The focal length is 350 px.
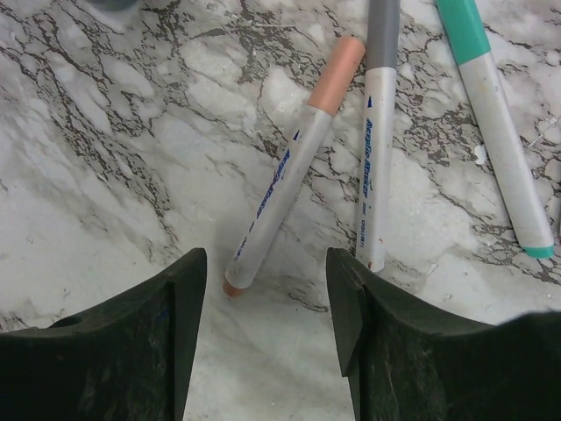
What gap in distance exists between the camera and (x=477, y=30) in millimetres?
133

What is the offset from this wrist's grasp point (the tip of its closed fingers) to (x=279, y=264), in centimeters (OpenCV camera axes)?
(0.5, 0.7, 1.8)

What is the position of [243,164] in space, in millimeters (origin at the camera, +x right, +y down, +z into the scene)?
(-18, -22, 157)

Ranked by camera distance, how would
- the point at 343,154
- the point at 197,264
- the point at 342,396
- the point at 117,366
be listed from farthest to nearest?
the point at 342,396 → the point at 343,154 → the point at 197,264 → the point at 117,366

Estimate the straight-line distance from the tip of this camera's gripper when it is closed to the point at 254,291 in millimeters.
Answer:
31

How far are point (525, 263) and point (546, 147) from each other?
0.178 ft

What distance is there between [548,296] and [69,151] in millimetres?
238

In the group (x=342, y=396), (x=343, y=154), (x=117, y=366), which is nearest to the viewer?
(x=117, y=366)

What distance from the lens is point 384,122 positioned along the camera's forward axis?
141 millimetres

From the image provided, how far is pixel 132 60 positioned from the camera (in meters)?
0.150

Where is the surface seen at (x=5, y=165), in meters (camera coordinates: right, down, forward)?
(-0.131, -0.022, 0.162)

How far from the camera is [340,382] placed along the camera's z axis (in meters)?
0.180

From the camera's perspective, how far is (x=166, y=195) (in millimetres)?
162

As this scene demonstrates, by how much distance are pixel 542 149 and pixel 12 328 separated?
274 mm

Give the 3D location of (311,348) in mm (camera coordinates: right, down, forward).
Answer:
(15, 70, 176)

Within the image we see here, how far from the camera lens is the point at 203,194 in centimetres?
16.1

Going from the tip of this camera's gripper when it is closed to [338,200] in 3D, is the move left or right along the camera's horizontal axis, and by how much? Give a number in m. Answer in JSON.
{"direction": "right", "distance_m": 0.033}

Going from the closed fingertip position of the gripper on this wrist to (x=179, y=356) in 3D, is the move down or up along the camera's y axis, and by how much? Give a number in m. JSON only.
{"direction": "down", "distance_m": 0.026}

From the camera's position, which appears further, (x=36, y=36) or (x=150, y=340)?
(x=36, y=36)

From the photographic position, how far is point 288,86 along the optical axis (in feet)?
0.490

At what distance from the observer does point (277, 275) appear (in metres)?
0.168

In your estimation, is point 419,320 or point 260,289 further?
point 260,289

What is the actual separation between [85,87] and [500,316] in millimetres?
224

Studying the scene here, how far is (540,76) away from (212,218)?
0.156 metres

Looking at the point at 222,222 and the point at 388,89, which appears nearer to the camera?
the point at 388,89

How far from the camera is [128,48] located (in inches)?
5.85

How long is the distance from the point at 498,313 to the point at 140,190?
0.183m
